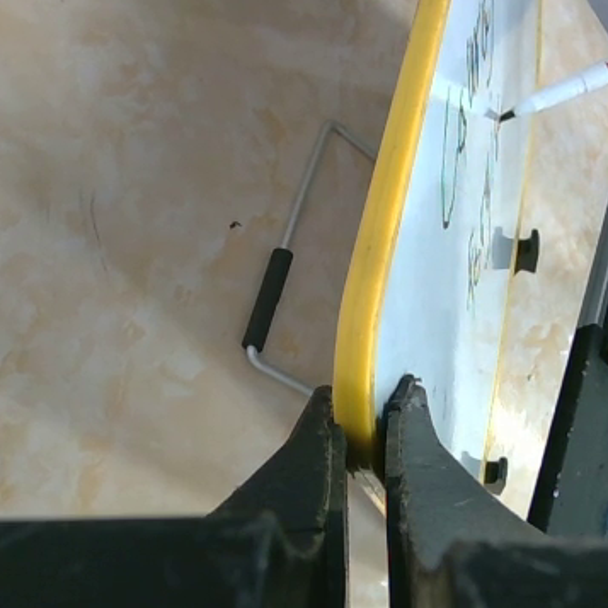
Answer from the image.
marker pixel ... (603, 74)
